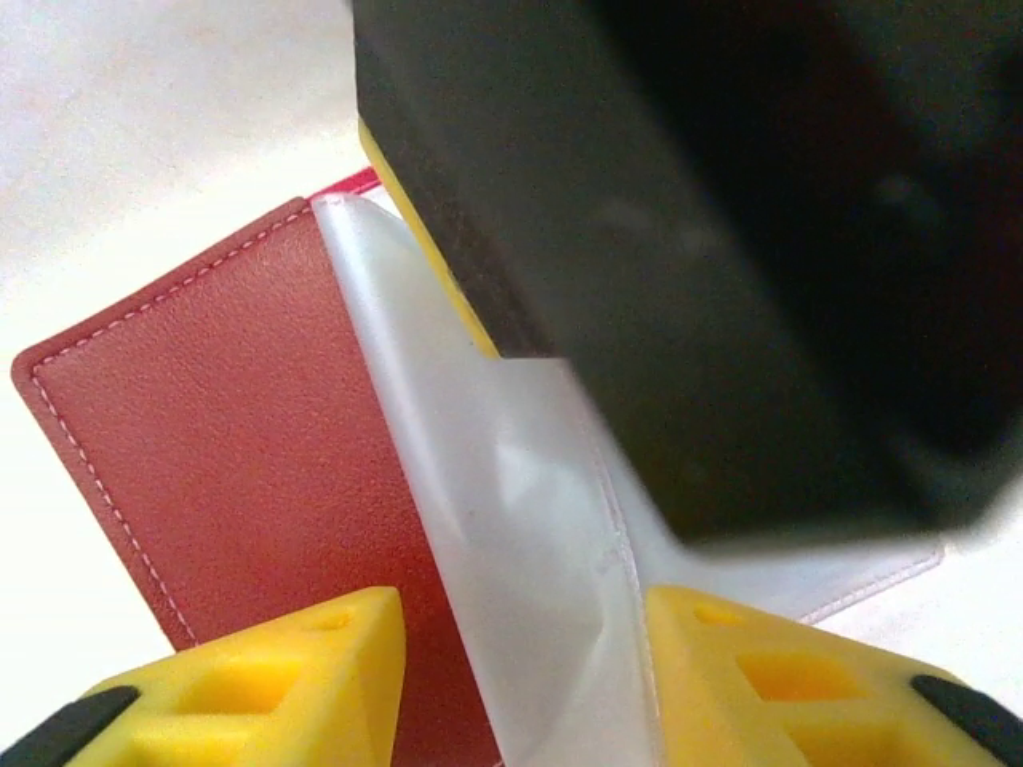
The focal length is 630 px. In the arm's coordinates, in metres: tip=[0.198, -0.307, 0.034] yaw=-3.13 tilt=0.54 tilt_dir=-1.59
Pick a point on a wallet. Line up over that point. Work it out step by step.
Wallet: at (211, 416)
Going straight down, the gripper lands at: (521, 591)
Error right in the image ~ -0.057 m
Error up in the image ~ 0.032 m
Image right, in the arm's axes = (cos(yaw), sin(yaw)) = (cos(-3.13), sin(-3.13)) = (-1.000, -0.012)
Image up, in the arm's axes = (-sin(yaw), cos(yaw)) = (0.012, -1.000)
Move = error right * image right + error up * image up = -0.057 * (-1.000, -0.012) + 0.032 * (0.012, -1.000) = (0.057, -0.031) m
Target = tip + move = (0.198, -0.307) + (0.057, -0.031) = (0.255, -0.338) m
Distance to move = sqrt(0.057**2 + (-0.031)**2) = 0.065 m
Lined up already (within 0.02 m)? 0.065 >= 0.02, so no
